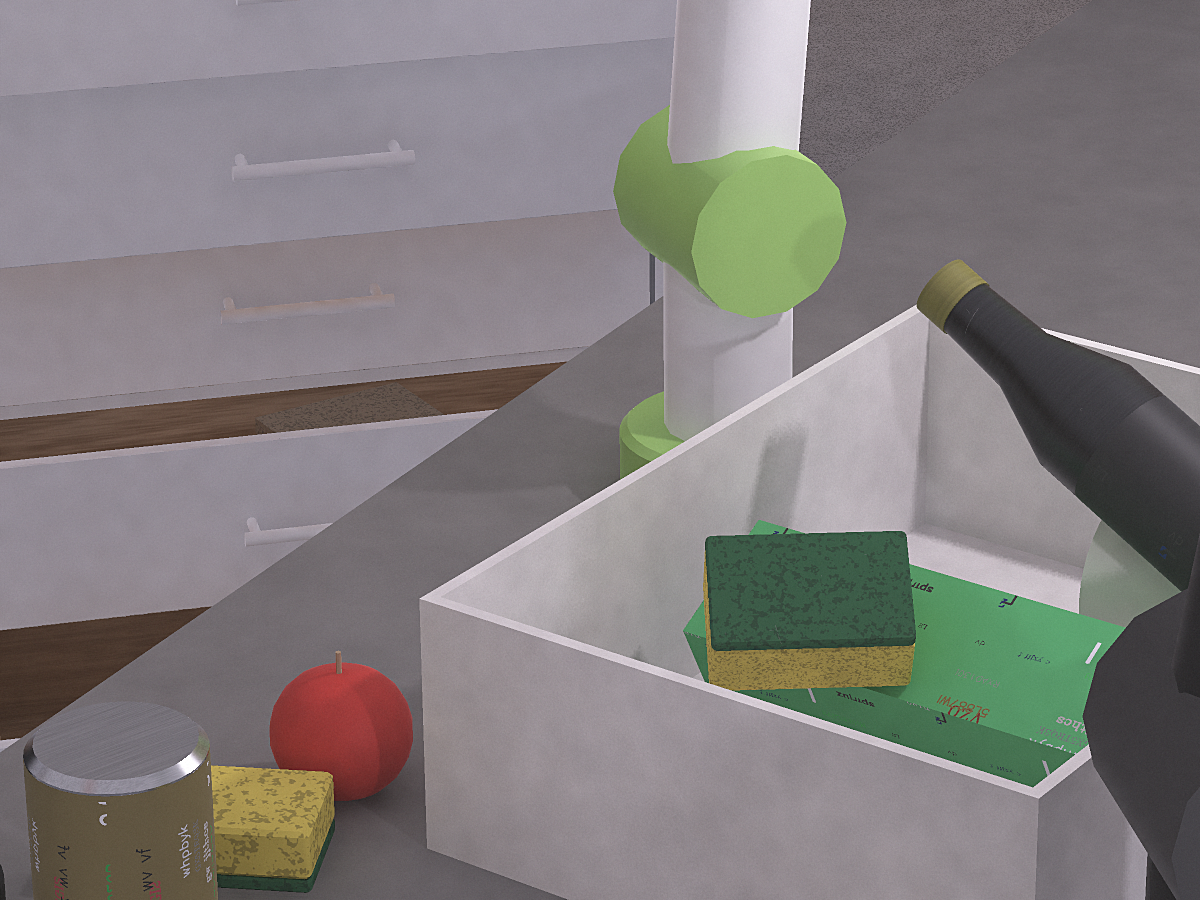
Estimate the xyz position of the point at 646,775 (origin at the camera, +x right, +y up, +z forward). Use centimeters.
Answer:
(1.9, -13.3, 174.5)

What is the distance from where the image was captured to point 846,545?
5.964 feet

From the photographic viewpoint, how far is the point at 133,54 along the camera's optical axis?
3.023m

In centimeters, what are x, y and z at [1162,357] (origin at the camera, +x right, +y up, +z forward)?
(30.5, 5.0, 231.7)

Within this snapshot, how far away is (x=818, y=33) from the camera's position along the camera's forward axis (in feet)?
16.644

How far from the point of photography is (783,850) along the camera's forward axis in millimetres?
1714

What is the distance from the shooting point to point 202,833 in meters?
1.699

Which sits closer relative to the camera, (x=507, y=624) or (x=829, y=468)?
(x=507, y=624)

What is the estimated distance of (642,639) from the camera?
1.929 metres

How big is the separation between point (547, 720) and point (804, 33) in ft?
1.473

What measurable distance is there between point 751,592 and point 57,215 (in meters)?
1.419

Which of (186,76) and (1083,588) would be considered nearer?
(1083,588)

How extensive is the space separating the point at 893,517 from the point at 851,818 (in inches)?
16.74

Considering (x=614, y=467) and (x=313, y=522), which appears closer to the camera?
(x=614, y=467)

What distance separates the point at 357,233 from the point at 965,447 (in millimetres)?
1164

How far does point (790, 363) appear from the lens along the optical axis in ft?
7.018

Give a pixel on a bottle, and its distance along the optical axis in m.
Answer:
(1084, 420), 1.885 m

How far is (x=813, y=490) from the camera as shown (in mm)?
2023
